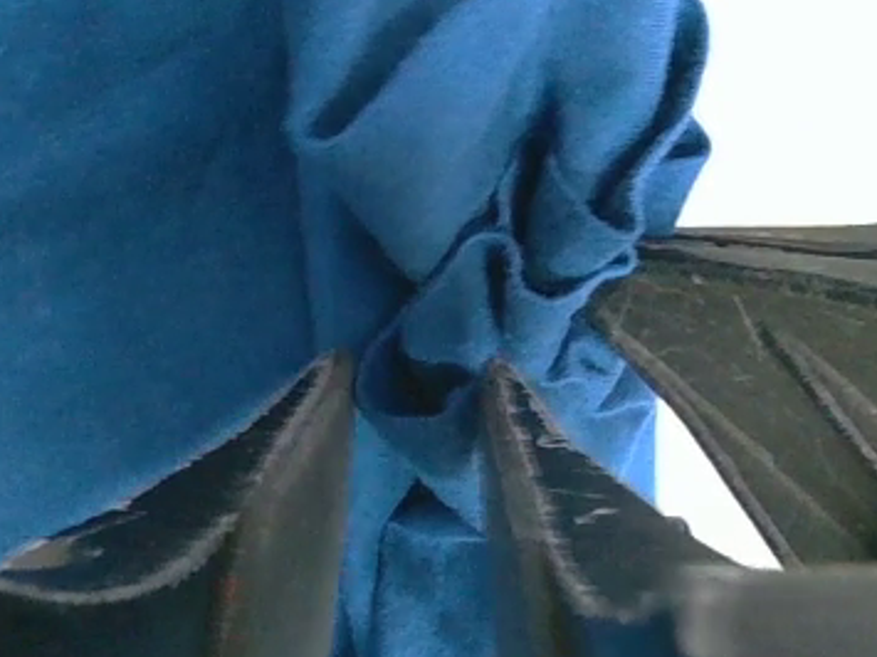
Determine the left-right offset of the blue cloth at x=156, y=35 from the fingertips. Answer in millimeters.
32 millimeters left
If the hand keeps moving straight where it points, how far until the fingertips are level with the blue cloth in millimeters?
19 millimeters
